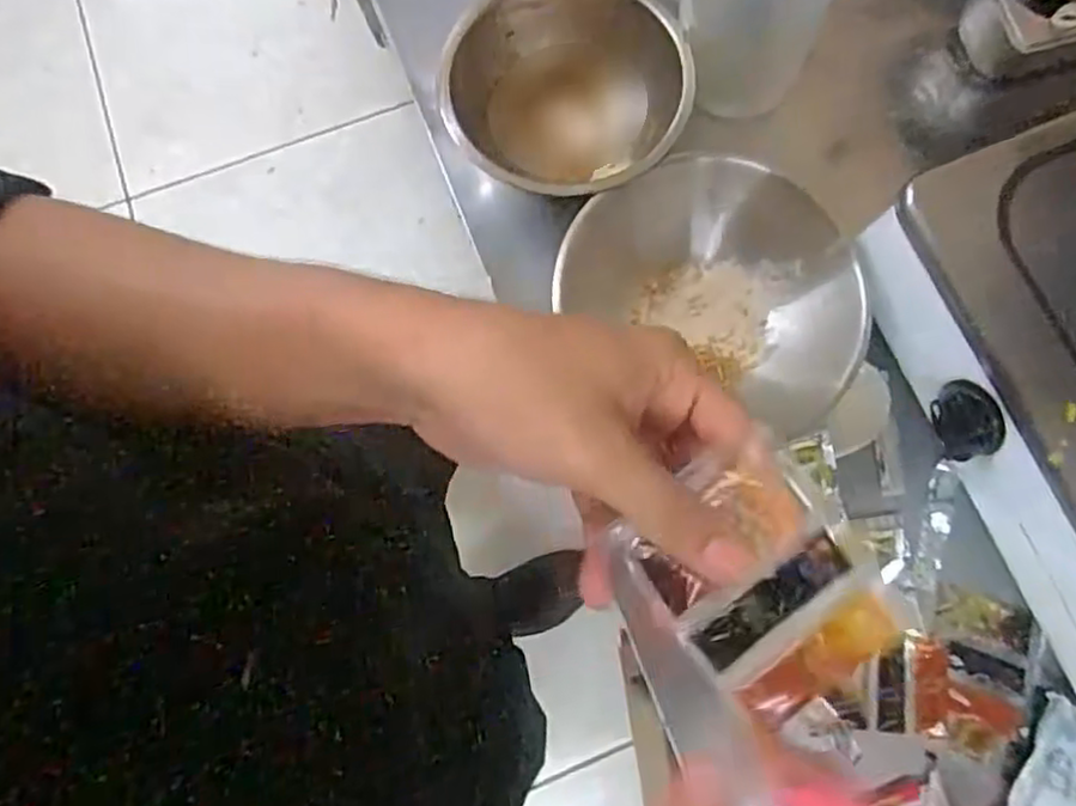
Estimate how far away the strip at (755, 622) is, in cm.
26.7
